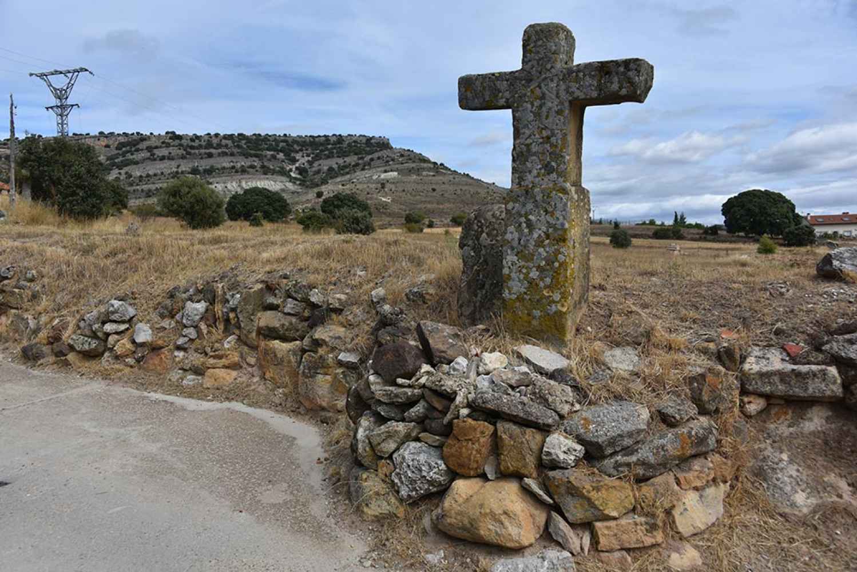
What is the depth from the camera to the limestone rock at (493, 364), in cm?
424.6
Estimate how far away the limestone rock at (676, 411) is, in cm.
385.2
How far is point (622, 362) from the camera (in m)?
4.367
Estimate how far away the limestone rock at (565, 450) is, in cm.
360.4
